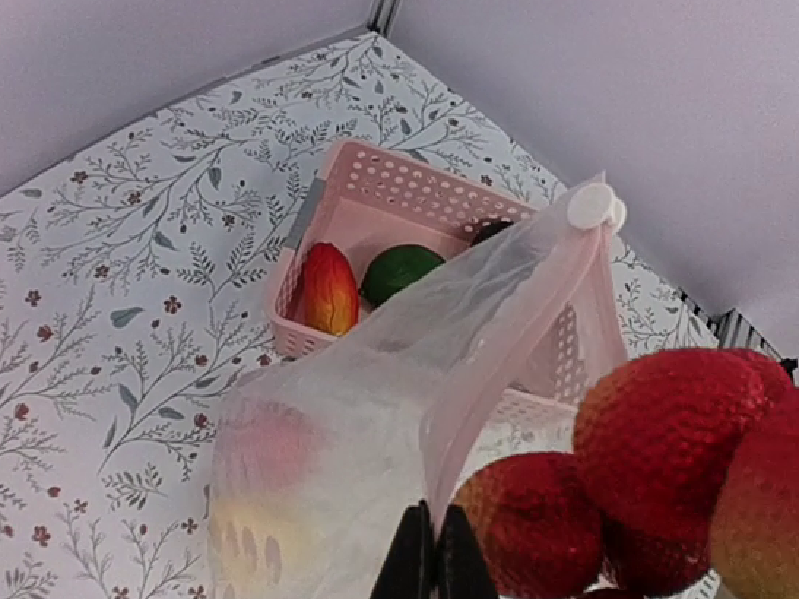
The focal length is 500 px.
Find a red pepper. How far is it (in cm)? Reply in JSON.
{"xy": [330, 292], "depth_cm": 41.2}
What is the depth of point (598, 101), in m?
0.628
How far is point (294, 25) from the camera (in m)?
0.625
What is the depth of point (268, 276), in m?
0.455
